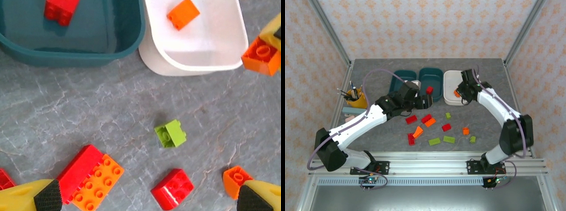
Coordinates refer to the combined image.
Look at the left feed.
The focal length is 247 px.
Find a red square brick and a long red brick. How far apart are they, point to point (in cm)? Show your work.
Red square brick: at (172, 188), depth ≈ 30.8 cm
Long red brick: at (79, 166), depth ≈ 25.5 cm
Gap across the image ≈ 11.1 cm
Depth gap = 30.8 − 25.5 = 5.3 cm
Straight-line distance = √(gap across the image² + depth gap²) = √(11.1² + 5.3²) = 12.3 cm
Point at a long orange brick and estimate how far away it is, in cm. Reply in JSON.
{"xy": [98, 185], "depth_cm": 27.9}
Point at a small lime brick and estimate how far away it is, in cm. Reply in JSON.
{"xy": [170, 134], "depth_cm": 31.0}
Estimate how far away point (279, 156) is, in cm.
43.5
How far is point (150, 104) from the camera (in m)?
0.344
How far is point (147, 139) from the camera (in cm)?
33.0
